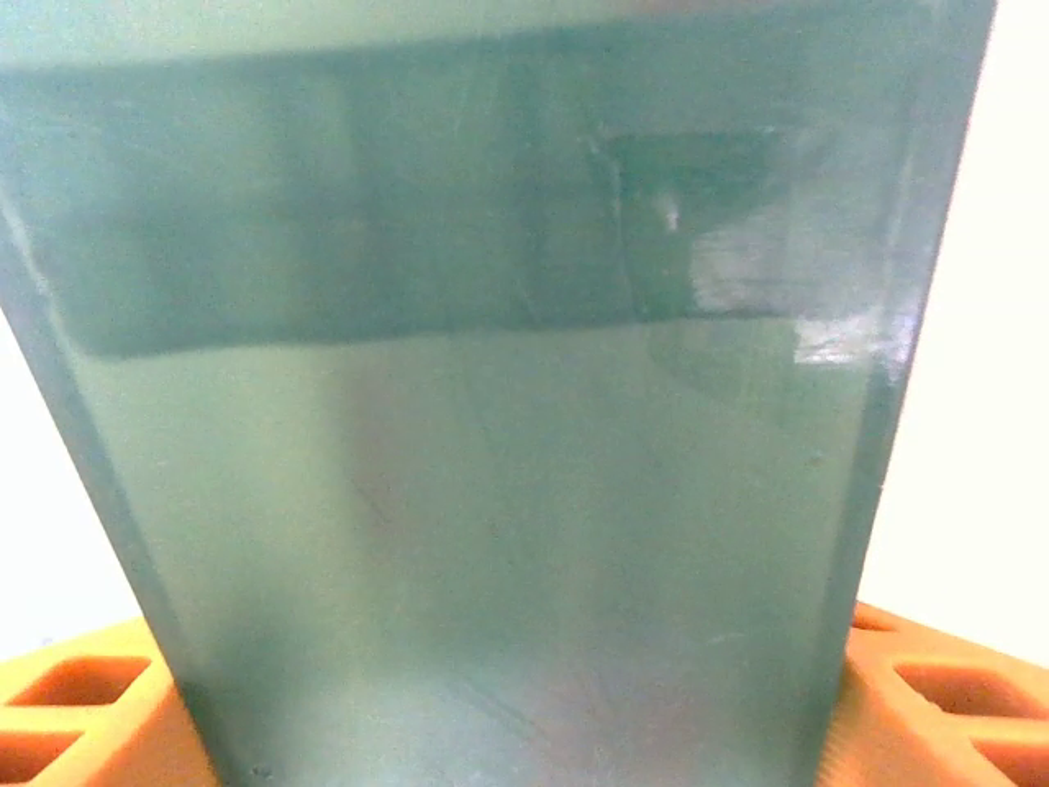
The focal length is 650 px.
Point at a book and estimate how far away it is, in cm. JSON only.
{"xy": [492, 412], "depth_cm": 5.6}
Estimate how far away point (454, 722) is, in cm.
7.0
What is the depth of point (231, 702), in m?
0.07
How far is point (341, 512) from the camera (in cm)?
6.0
